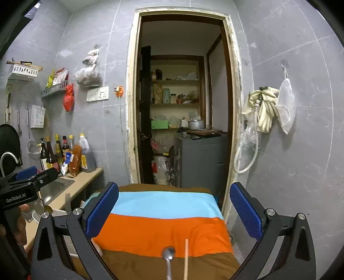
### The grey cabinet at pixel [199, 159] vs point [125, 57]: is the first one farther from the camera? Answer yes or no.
yes

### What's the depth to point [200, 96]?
197.2 cm

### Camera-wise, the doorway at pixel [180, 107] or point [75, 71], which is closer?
point [75, 71]

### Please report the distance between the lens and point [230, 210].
95.6 cm

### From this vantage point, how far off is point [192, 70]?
196.7 cm

